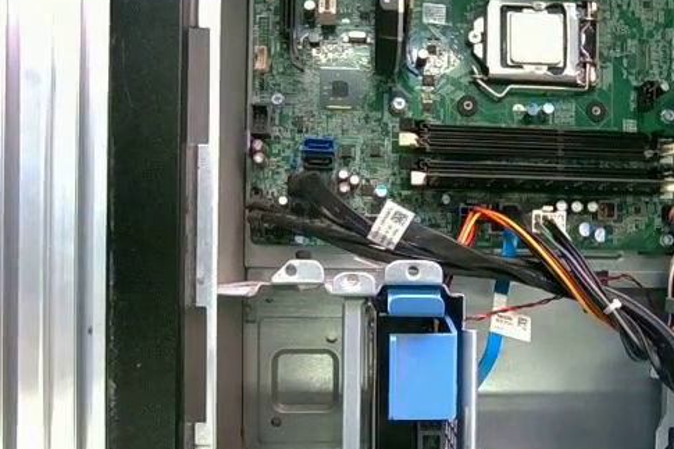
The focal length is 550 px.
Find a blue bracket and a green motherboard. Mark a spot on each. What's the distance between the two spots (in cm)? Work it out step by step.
Blue bracket: at (423, 370), depth ≈ 16.7 cm
Green motherboard: at (320, 82), depth ≈ 30.0 cm
Offset across the image ≈ 14.4 cm
Depth offset = 30.0 - 16.7 = 13.3 cm
Straight-line distance = sqrt(offset across the image^2 + depth offset^2) = sqrt(14.4^2 + 13.3^2) = 19.6 cm
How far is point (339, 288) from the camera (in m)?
0.164
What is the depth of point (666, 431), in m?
0.276
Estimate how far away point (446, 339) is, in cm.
16.8
